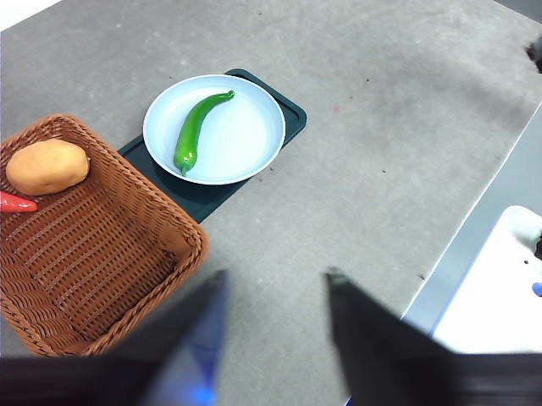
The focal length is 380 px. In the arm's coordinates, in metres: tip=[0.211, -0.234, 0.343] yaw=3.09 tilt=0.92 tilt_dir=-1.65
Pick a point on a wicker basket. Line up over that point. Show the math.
Wicker basket: at (91, 261)
Going straight down, the gripper lands at: (266, 395)
Offset right in the picture ~ -0.212 m
Offset up in the picture ~ 0.141 m
Picture right, in the arm's axes = (cos(yaw), sin(yaw)) = (cos(3.09), sin(3.09)) = (-0.999, 0.052)
Picture up, in the arm's axes = (-sin(yaw), cos(yaw)) = (-0.052, -0.999)
Move = offset right * picture right + offset up * picture up = -0.212 * (-0.999, 0.052) + 0.141 * (-0.052, -0.999) = (0.204, -0.152) m
New position = tip + move = (0.211, -0.234) + (0.204, -0.152) = (0.415, -0.386) m
Length of the move = sqrt(0.204**2 + (-0.152)**2) = 0.254 m
Lined up before the move (within 0.02 m)? 0.254 >= 0.02, so no
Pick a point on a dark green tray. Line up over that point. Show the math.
Dark green tray: at (198, 199)
Going straight down, the gripper lands at: (266, 395)
Offset right in the picture ~ -0.095 m
Offset up in the picture ~ 0.237 m
Picture right, in the arm's axes = (cos(yaw), sin(yaw)) = (cos(3.09), sin(3.09)) = (-0.999, 0.052)
Picture up, in the arm's axes = (-sin(yaw), cos(yaw)) = (-0.052, -0.999)
Move = offset right * picture right + offset up * picture up = -0.095 * (-0.999, 0.052) + 0.237 * (-0.052, -0.999) = (0.083, -0.242) m
New position = tip + move = (0.211, -0.234) + (0.083, -0.242) = (0.294, -0.476) m
Length of the move = sqrt(0.083**2 + (-0.242)**2) = 0.256 m
Lined up before the move (within 0.02 m)? 0.256 >= 0.02, so no
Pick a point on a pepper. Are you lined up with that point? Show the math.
Pepper: at (185, 156)
Going straight down, the gripper lands at: (266, 395)
Offset right in the picture ~ -0.115 m
Offset up in the picture ~ 0.288 m
Picture right, in the arm's axes = (cos(yaw), sin(yaw)) = (cos(3.09), sin(3.09)) = (-0.999, 0.052)
Picture up, in the arm's axes = (-sin(yaw), cos(yaw)) = (-0.052, -0.999)
Move = offset right * picture right + offset up * picture up = -0.115 * (-0.999, 0.052) + 0.288 * (-0.052, -0.999) = (0.100, -0.294) m
New position = tip + move = (0.211, -0.234) + (0.100, -0.294) = (0.311, -0.528) m
Length of the move = sqrt(0.100**2 + (-0.294)**2) = 0.311 m
Lined up (within 0.02 m)? 0.311 >= 0.02, so no
